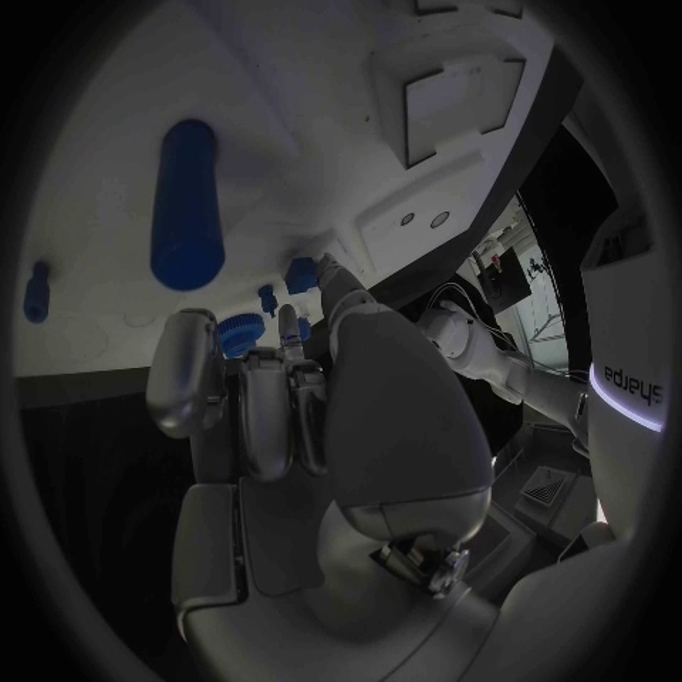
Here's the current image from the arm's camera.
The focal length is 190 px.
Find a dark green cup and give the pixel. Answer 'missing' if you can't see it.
missing

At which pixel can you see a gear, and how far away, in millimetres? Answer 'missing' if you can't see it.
(242, 334), 175 mm

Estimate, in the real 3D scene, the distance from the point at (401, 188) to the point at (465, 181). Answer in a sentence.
The distance is about 63 mm.

